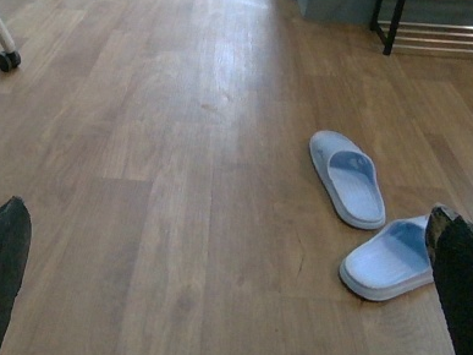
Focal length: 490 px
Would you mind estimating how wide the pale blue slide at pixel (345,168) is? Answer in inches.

Around 3.5 inches across.

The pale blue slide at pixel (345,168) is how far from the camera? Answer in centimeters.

Roughly 85.1 centimeters.

